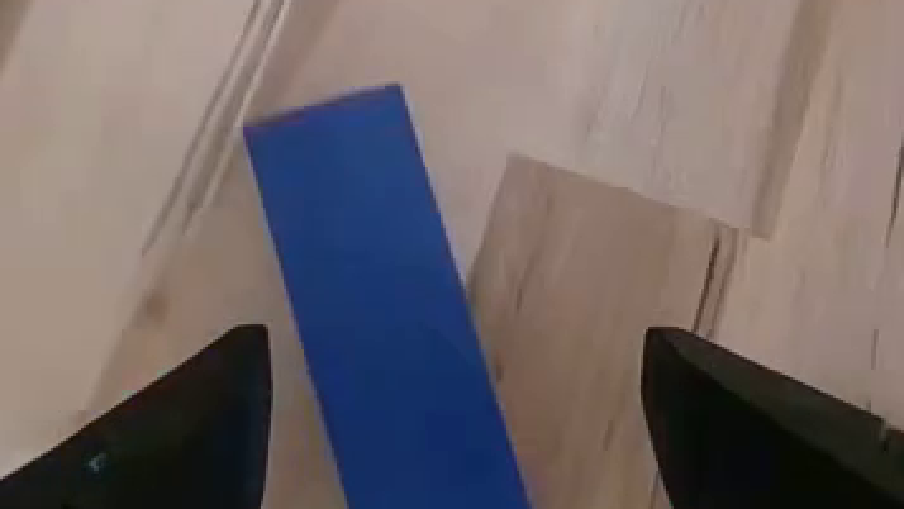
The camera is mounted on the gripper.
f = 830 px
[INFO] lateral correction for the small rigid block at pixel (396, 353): left
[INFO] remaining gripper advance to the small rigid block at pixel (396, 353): 0.010 m
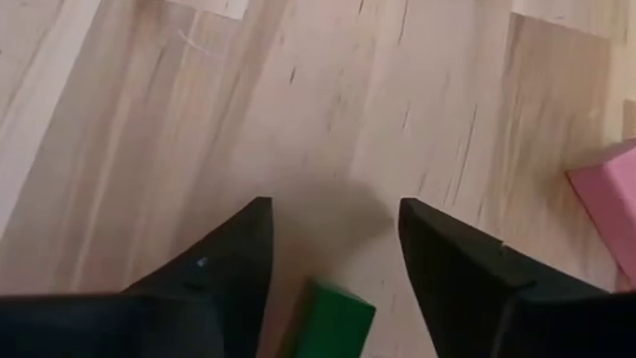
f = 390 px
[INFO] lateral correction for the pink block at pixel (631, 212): right
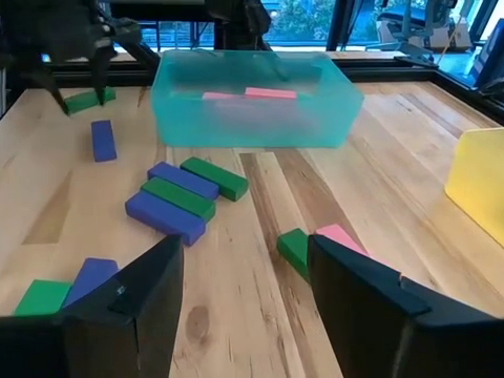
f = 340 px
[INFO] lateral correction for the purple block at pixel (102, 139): left
